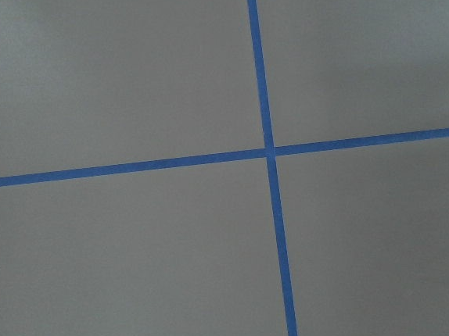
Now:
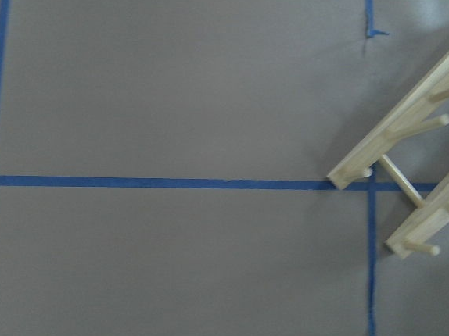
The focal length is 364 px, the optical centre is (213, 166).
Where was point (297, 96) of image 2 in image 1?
out of view
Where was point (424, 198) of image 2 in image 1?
out of view
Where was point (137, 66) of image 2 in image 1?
[382, 29]
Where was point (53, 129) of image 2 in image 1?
[318, 99]
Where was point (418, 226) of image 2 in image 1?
out of view
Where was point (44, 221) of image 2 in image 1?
[326, 181]
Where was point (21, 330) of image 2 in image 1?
[324, 278]
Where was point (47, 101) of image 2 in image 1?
[308, 75]
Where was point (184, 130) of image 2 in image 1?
[437, 81]
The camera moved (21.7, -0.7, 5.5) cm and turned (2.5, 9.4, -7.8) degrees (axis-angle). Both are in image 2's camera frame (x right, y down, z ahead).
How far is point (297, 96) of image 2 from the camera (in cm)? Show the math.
Same point in image 1: out of view, so can't triangulate
Estimated depth: about 40.6 cm
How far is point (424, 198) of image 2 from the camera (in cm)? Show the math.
Same point in image 1: out of view, so can't triangulate
Estimated depth: about 41.2 cm
